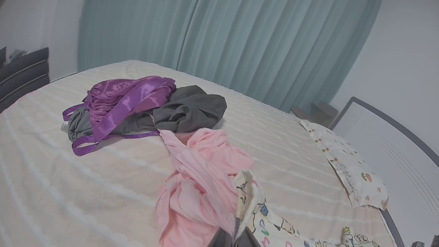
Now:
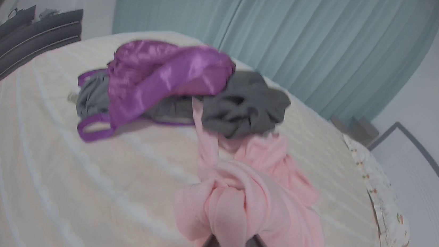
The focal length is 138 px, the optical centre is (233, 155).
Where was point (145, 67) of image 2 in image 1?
[112, 99]
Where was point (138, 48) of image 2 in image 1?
[105, 87]
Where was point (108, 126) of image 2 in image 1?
[93, 143]
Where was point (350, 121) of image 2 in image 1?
[310, 108]
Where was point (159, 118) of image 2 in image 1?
[127, 133]
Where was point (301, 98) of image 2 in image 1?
[258, 97]
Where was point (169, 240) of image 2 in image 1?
[137, 201]
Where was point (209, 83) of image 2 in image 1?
[154, 101]
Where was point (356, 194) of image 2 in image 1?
[313, 165]
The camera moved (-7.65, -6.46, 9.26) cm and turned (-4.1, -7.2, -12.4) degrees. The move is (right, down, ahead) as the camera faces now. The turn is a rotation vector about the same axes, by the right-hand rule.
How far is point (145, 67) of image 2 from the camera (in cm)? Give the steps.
Match in image 1: (112, 99)
Lens distortion: too large to triangulate
Estimated depth ~ 16.4 cm
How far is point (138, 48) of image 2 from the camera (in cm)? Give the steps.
Match in image 1: (105, 87)
Lens distortion: too large to triangulate
Estimated depth ~ 16.2 cm
